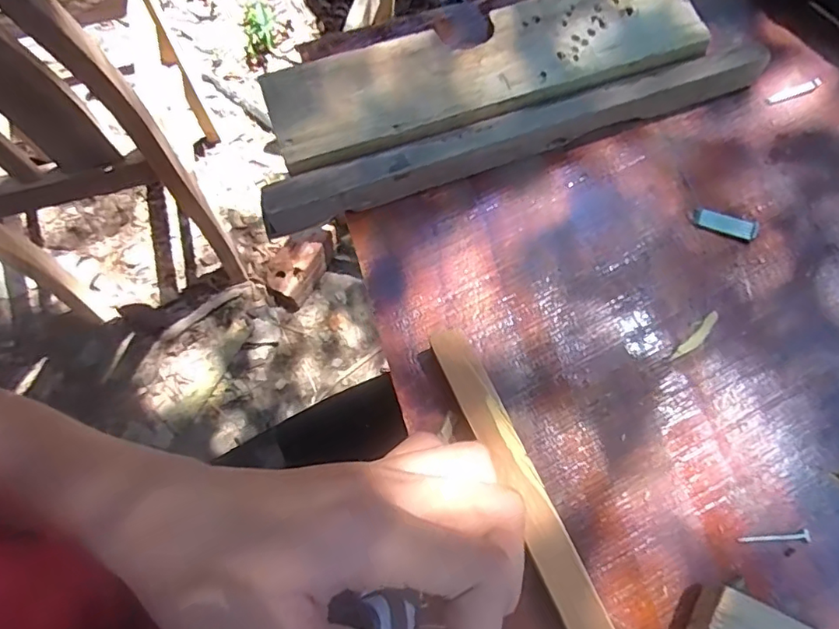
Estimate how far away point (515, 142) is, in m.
0.285
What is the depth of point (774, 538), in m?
0.235
